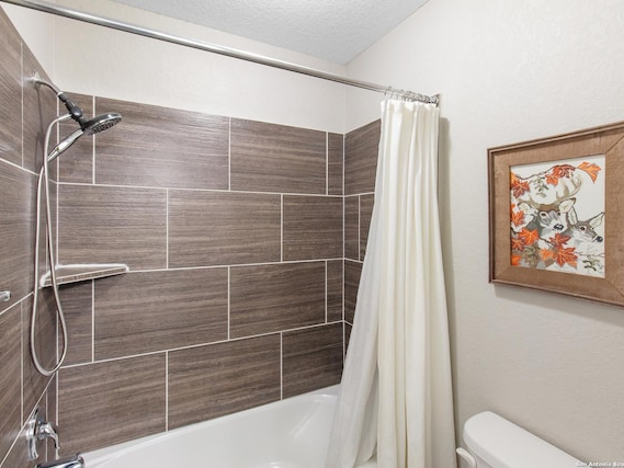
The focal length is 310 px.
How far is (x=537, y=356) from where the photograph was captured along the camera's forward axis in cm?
104

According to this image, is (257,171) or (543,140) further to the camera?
(257,171)

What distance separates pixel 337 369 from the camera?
2.00 meters

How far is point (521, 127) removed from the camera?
1.07m

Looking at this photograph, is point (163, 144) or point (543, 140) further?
point (163, 144)

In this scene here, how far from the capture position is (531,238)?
1046mm

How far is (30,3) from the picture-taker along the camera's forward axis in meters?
0.85

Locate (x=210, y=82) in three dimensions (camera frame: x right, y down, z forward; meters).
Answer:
(-0.53, -0.79, 1.65)

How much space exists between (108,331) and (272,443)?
106 cm

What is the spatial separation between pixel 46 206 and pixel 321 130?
140 centimetres

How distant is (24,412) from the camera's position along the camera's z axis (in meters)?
1.04

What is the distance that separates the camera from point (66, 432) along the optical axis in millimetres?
1406

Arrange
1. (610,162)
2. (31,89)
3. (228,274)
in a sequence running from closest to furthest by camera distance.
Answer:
(610,162) < (31,89) < (228,274)

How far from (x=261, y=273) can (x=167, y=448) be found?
3.09 feet

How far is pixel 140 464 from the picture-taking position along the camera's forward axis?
146cm

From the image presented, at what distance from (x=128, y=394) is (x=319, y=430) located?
1.02 m

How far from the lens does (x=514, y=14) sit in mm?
1082

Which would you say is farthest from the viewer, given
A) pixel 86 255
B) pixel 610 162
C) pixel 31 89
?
pixel 86 255

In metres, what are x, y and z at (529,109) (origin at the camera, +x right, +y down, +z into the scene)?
(0.74, -0.43, 1.05)

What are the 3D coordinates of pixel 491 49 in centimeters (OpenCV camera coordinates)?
(68, -69, 116)

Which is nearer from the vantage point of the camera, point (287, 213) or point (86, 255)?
point (86, 255)

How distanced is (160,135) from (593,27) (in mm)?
1681

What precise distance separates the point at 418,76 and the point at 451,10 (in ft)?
0.89
